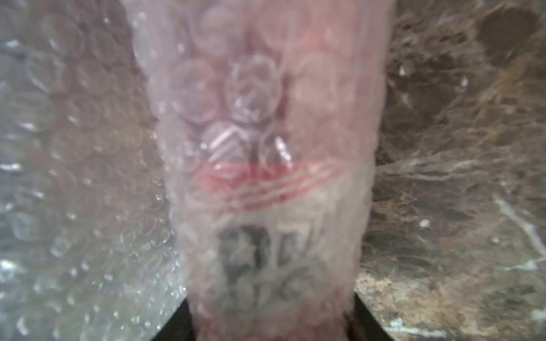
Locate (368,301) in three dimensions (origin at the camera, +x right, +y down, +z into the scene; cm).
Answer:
(5.4, 6.8, 10.5)

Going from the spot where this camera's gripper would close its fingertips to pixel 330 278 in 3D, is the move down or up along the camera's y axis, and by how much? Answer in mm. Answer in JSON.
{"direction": "up", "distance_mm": 19}

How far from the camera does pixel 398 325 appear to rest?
0.347 ft

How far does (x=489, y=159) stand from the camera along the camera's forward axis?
0.08m

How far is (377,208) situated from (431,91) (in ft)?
0.16

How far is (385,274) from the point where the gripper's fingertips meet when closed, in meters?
0.06

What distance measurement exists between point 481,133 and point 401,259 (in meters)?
0.06

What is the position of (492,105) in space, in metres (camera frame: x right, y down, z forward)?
(0.083, -0.022, 0.072)

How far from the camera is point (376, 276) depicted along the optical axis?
10.0 cm

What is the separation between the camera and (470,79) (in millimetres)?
71

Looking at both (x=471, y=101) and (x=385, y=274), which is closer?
(x=471, y=101)

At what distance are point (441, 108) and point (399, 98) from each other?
16mm

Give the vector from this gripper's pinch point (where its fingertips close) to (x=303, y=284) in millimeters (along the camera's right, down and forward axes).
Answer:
(9, -19, -39)

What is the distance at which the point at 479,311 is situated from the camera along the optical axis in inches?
3.72

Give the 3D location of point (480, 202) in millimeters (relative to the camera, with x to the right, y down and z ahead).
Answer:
(89, 13, 81)

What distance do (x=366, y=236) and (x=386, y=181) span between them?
0.093 feet

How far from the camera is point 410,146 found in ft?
0.27

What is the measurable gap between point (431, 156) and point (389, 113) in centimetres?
2.5

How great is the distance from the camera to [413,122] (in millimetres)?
78

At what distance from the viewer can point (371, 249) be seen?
0.10 meters

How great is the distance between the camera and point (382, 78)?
0.249 feet

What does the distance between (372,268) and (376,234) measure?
0.77 inches
